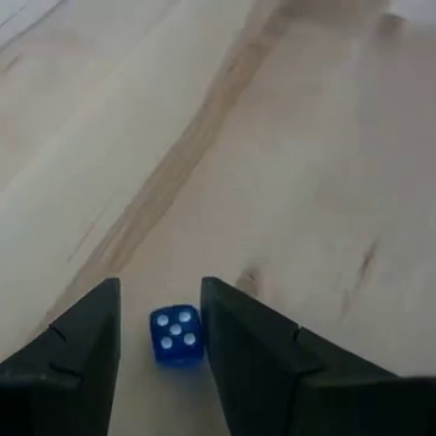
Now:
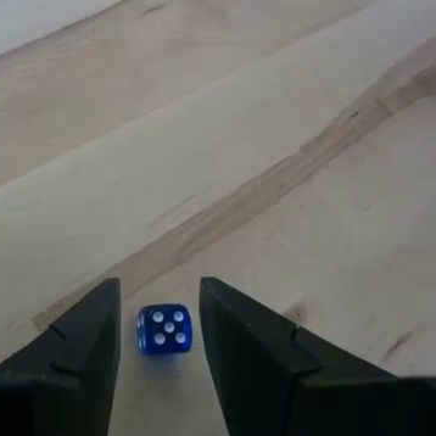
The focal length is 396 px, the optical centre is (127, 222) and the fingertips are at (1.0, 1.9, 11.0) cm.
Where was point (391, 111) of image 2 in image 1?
[267, 49]
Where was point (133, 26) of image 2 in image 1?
[1, 81]
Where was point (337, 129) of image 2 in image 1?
[220, 89]
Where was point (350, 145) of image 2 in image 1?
[239, 96]
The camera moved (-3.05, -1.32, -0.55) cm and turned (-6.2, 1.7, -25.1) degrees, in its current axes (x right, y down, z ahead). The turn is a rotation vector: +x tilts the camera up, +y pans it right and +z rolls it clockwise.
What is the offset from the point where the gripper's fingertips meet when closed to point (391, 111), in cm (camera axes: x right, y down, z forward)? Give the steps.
In image 1: (267, 49)
Lens distortion: small
With the camera's turn undone = (267, 49) rotated by (6.2, -1.7, 25.1) degrees = (331, 77)
Parallax in x = 331 - 391 = -60 px
Pixels from centre = 331 - 127 = 204 px
Depth = (focal length * move right - pixels from centre * move ahead) / parallax = (396 * (-3.05) - 204 * (-0.55)) / (-60) = (-1207.8 - (-112.2)) / (-60) = -1095.6 / (-60) = 18.3 cm
Right of the camera ≈ 12.4 cm
Down from the camera ≈ -5.2 cm
Offset = (right, down, depth) - fingertips = (12.4, -5.2, 18.3) - (1.0, 1.9, 11.0) = (11.4, -7.1, 7.3) cm
Is that point where the fingertips would close? no
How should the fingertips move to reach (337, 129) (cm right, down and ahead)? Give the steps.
In image 1: (220, 89)
Lens distortion: small
With the camera's turn undone = (220, 89) rotated by (6.2, -1.7, 25.1) degrees = (269, 94)
Parallax in x = 269 - 337 = -68 px
Pixels from centre = 269 - 127 = 142 px
Depth = (focal length * move right - pixels from centre * move ahead) / parallax = (396 * (-3.05) - 142 * (-0.55)) / (-68) = (-1207.8 - (-78.1)) / (-68) = -1129.7 / (-68) = 16.6 cm
Right of the camera = (x - centre x) * depth / focal length = (337 - 127) * 16.6 / 396 = 8.8 cm
Down from the camera = (y - centre y) * depth / focal length = (129 - 222) * 16.6 / 396 = -3.9 cm
Offset = (right, down, depth) - fingertips = (8.8, -3.9, 16.6) - (1.0, 1.9, 11.0) = (7.8, -5.8, 5.6) cm
Is that point where the fingertips would close? no
